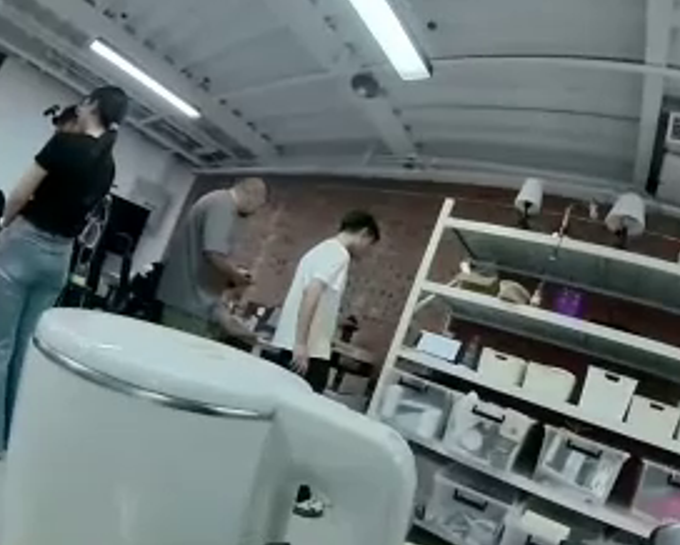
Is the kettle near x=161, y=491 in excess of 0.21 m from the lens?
no
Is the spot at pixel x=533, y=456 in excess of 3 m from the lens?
no
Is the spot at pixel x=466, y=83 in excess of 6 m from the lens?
no
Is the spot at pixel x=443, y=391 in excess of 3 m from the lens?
no
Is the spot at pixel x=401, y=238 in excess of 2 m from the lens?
yes
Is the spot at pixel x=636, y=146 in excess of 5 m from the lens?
no
